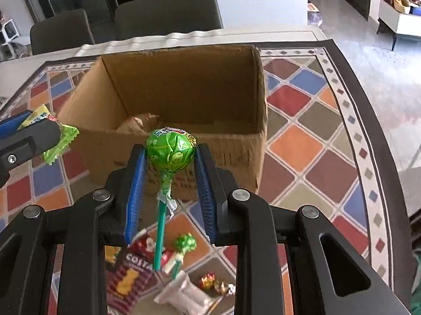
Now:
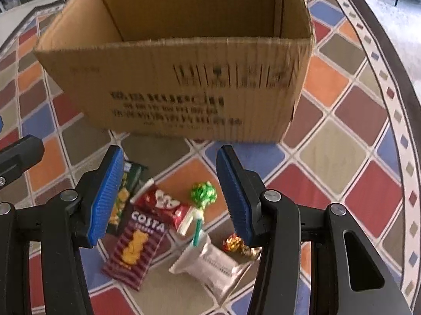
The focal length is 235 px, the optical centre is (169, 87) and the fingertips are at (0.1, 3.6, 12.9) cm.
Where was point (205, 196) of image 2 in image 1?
[186, 244]
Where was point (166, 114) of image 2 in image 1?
[157, 179]
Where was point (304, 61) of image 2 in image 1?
[257, 149]
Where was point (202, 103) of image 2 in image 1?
[184, 174]
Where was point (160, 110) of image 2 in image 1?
[152, 176]
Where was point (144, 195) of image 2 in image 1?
[137, 241]
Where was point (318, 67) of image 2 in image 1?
[294, 135]
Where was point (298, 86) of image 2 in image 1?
[256, 164]
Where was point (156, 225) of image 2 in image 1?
[146, 265]
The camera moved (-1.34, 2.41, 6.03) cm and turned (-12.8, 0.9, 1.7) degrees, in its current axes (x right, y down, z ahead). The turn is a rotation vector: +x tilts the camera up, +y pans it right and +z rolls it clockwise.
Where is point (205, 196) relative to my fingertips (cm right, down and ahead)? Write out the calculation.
Match in image 1: (186, 244)
Lens distortion: large, but it mostly cancels out here
With the camera's turn undone = (186, 244) rotated by (12.8, -0.9, -1.7) degrees = (184, 176)
Shift in x = 184 - 205 = -21 px
Pixels from centre = 184 - 169 = 15 px
Depth = (focal length * move right - pixels from centre * move ahead) / shift = (235 * (-1.34) - 15 * 6.03) / (-21) = (-314.9 - 90.45) / (-21) = -405.35 / (-21) = 19.3 cm
Right of the camera ~ 3.2 cm
Down from the camera ~ 9.7 cm
From the fingertips = (right, down, depth) - fingertips = (3.2, 9.7, 19.3) - (0.1, 3.6, 12.9) = (3.1, 6.1, 6.4) cm
Between the fingers? no
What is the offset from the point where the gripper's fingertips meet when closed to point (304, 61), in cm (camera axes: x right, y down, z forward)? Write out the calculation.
Match in image 1: (257, 149)
Lens distortion: too large to triangulate
Depth ~ 12.9 cm
Right of the camera ~ 8.4 cm
Down from the camera ~ -1.6 cm
From the fingertips = (right, down, depth) - fingertips = (8.4, -1.6, 12.9) - (0.1, 3.6, 12.9) = (8.3, -5.2, 0.0) cm
Between the fingers? no
